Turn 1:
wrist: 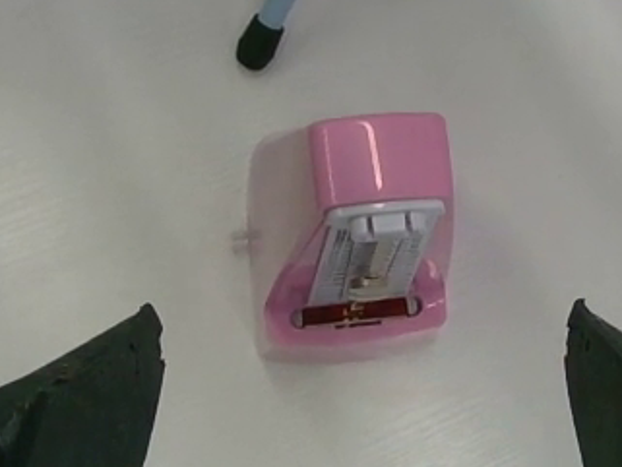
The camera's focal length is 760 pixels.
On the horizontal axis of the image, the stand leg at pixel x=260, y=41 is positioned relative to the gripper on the left.
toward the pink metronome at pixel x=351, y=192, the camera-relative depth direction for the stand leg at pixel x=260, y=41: closer
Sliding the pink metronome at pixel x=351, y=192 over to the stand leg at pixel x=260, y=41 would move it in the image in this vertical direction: up.
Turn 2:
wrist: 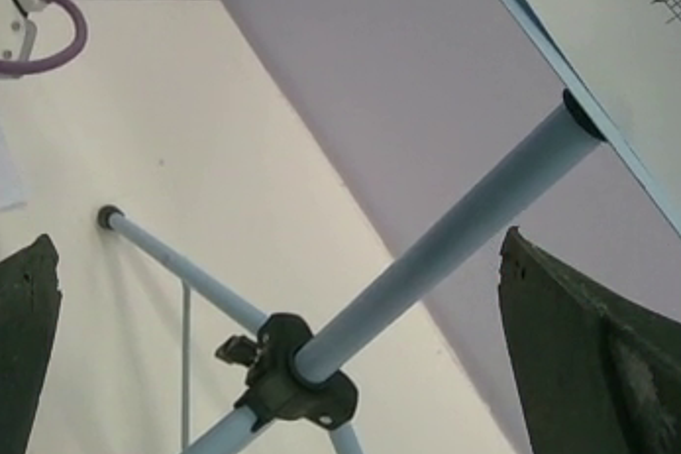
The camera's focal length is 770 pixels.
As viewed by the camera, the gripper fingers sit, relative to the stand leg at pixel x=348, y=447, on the left.
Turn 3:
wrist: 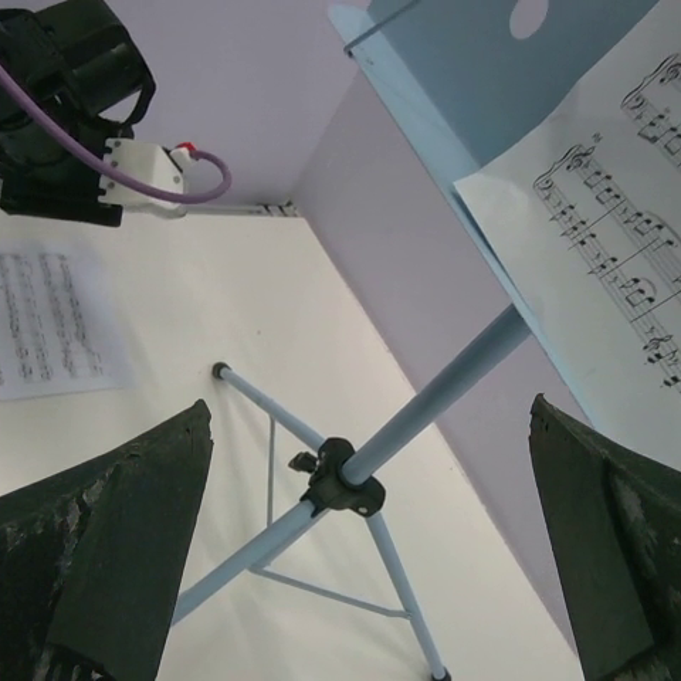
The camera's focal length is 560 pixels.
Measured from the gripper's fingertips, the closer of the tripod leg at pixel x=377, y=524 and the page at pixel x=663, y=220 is the page.
